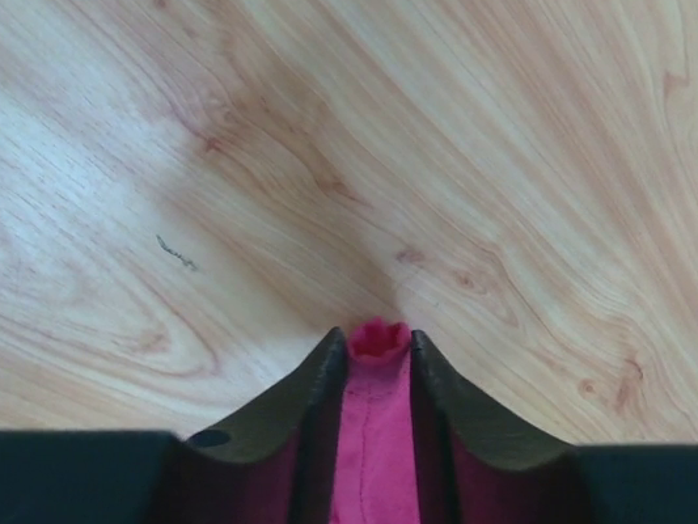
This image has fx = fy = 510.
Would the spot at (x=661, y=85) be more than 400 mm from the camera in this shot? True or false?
false

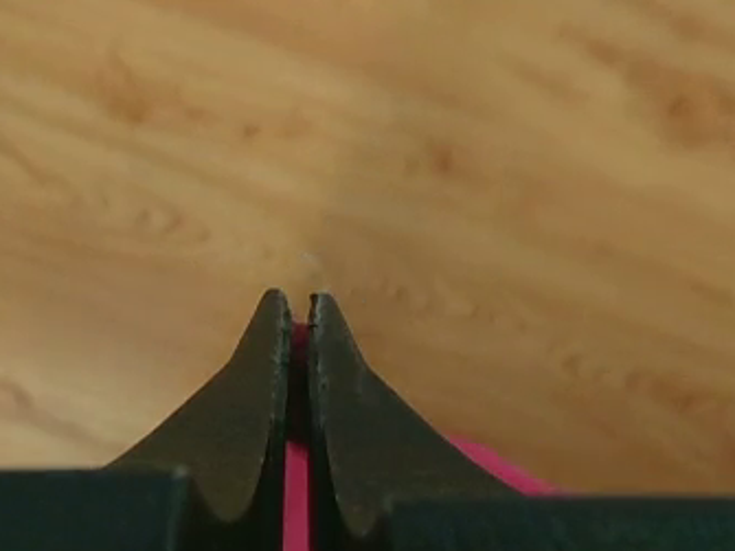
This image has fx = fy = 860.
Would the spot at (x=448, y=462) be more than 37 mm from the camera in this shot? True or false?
true

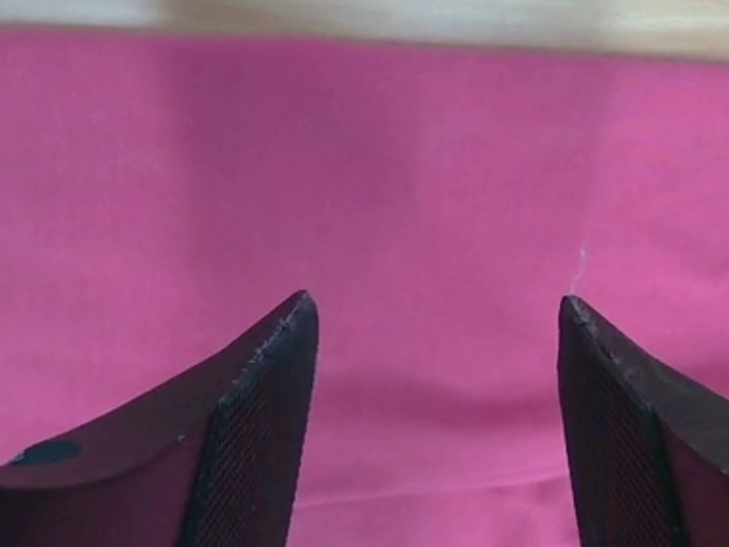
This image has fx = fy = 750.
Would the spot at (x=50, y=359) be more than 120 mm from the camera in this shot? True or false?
true

